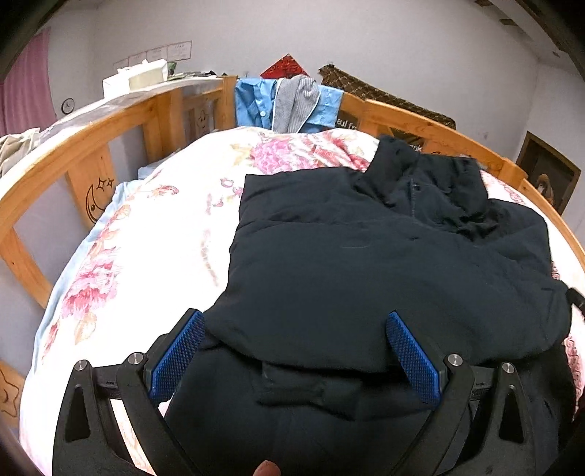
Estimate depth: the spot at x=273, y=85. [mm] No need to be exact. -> 710 millimetres
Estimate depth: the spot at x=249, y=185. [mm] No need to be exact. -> 272 millimetres
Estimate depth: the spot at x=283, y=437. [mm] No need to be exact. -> 105 millimetres
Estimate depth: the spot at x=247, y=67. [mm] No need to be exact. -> 1509 millimetres
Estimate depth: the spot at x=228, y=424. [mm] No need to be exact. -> 104 millimetres
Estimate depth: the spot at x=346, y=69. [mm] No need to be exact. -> 1467 millimetres
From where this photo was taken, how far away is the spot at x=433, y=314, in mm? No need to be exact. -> 123 millimetres
